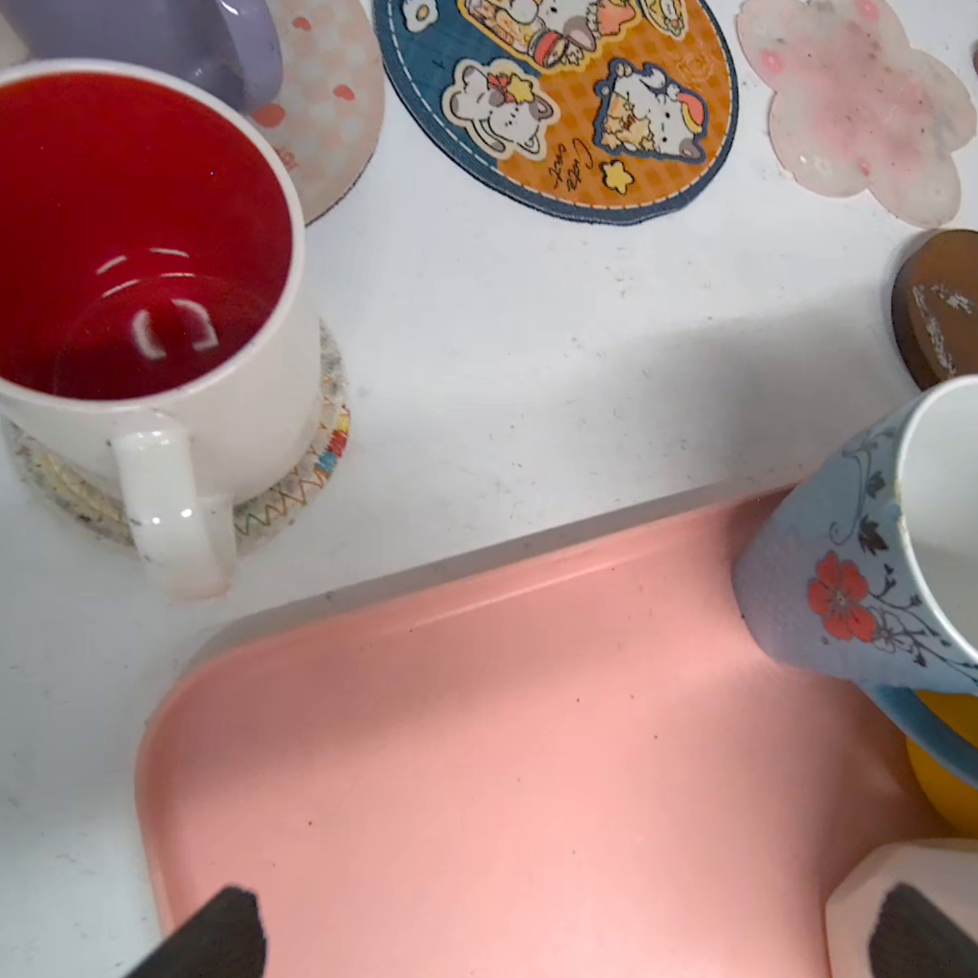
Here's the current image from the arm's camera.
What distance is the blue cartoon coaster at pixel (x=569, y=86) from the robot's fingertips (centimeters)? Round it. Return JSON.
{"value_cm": 33}
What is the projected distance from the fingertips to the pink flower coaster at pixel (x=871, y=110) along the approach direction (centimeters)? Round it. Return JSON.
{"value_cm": 36}
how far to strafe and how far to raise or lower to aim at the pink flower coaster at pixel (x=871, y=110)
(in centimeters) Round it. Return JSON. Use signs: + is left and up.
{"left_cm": -17, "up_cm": 13}
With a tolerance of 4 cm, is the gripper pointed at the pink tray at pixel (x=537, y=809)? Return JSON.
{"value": false}
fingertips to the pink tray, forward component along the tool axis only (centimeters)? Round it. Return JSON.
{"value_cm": 10}
